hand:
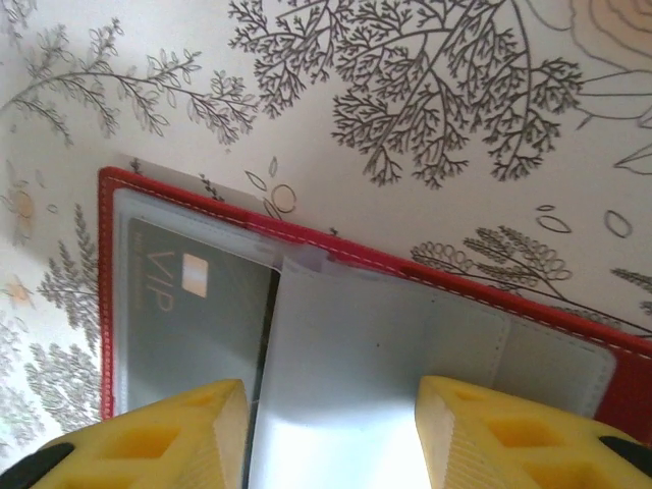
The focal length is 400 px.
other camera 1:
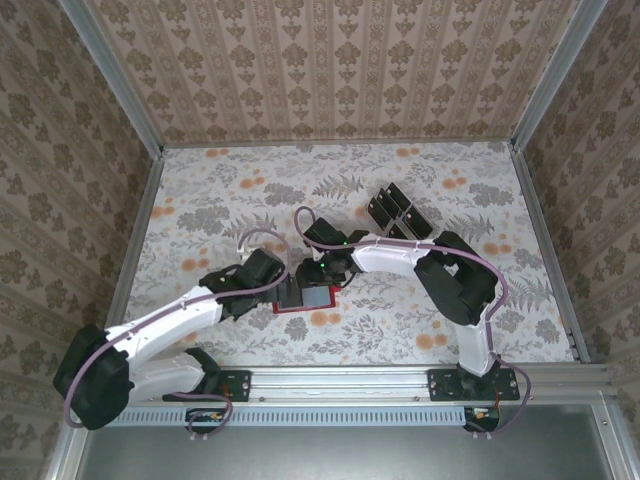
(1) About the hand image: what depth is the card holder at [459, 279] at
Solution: about 8.7 cm
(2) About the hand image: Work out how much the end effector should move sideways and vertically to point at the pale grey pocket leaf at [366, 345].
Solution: right 0.8 cm, up 1.1 cm
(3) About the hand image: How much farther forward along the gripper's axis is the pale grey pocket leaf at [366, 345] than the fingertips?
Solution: about 0.5 cm
